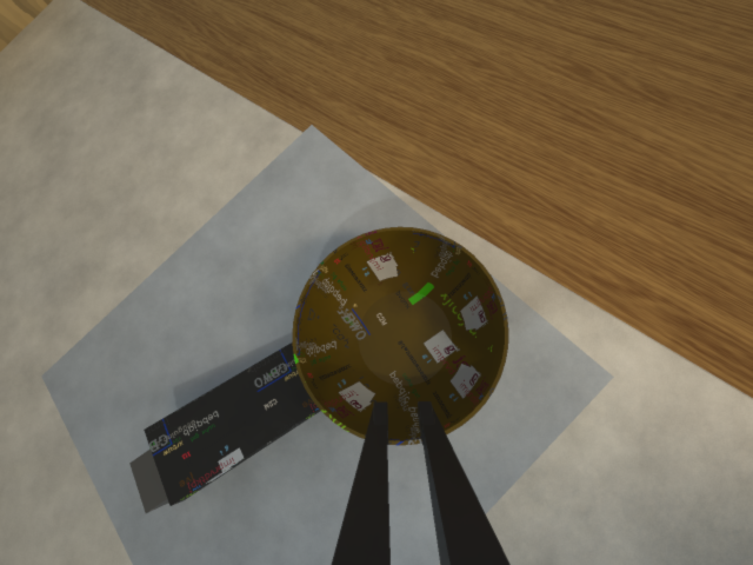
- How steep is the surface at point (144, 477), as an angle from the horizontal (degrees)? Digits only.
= 0
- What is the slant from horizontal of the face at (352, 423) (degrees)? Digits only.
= 82
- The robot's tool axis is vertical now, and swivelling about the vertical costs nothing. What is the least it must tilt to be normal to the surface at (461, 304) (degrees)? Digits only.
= 49
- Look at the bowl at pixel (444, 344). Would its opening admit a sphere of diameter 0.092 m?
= Yes.
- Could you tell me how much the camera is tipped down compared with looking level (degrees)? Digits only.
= 71
